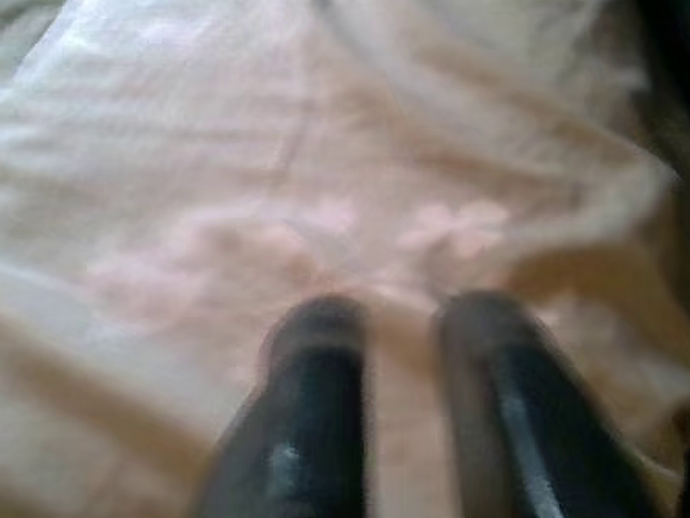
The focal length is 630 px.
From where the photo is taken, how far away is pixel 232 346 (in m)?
0.264

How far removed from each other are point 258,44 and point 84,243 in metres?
0.146

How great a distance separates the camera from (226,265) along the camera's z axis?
0.284 metres

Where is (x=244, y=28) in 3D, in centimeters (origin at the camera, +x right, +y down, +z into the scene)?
(-5.7, -13.2, 36.6)

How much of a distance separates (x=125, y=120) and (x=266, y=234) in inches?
4.50

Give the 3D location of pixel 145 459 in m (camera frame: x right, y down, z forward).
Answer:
(-0.079, 0.080, 0.249)

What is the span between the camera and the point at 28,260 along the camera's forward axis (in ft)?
0.989

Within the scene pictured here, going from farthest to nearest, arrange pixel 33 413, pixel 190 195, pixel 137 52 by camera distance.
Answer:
pixel 137 52
pixel 190 195
pixel 33 413

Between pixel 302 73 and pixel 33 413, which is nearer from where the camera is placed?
pixel 33 413

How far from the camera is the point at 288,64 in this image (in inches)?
13.53

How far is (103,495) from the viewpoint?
25.3 cm

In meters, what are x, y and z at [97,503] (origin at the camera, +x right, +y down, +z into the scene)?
(-0.100, 0.099, 0.254)

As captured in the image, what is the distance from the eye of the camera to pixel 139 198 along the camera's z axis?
1.023 feet

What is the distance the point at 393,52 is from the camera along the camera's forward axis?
1.103 ft

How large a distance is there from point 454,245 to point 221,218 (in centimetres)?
11.2

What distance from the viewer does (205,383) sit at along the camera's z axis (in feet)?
0.846

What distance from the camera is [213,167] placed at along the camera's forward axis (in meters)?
0.314

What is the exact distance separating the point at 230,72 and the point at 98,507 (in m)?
0.226

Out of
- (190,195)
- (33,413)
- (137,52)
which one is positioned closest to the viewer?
(33,413)

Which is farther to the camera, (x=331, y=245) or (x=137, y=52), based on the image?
(x=137, y=52)

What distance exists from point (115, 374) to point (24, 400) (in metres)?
0.040

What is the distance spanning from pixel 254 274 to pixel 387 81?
124 millimetres

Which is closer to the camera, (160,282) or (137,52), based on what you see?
(160,282)
